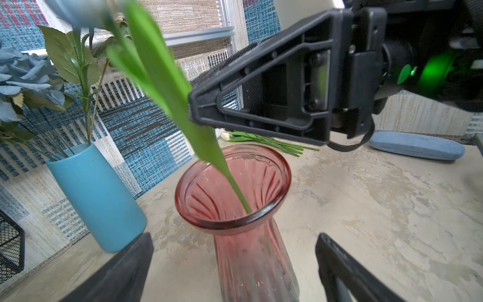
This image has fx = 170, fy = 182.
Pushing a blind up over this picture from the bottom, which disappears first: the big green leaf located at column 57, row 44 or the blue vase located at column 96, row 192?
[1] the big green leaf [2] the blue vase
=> 2
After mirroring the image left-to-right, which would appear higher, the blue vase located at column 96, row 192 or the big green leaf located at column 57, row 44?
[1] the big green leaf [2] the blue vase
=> 1
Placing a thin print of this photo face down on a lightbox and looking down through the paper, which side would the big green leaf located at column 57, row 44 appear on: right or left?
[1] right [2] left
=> 1
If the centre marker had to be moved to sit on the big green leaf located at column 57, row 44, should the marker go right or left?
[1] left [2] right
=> 1
